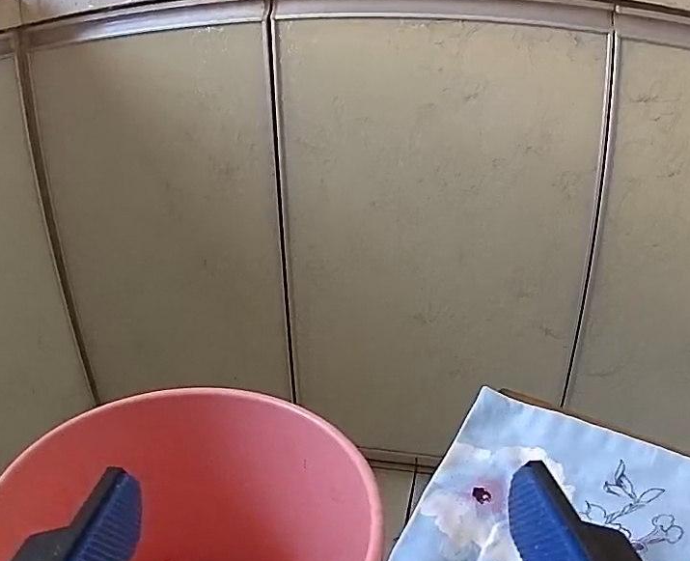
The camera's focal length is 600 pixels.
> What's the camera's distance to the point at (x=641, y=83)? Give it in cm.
59.5 cm.
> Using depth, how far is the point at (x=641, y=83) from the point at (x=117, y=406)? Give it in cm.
62.3 cm.
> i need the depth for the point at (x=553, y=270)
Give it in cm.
72.0 cm.
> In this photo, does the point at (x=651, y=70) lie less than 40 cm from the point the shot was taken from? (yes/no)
No.
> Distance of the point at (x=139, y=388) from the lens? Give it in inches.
38.2 in.
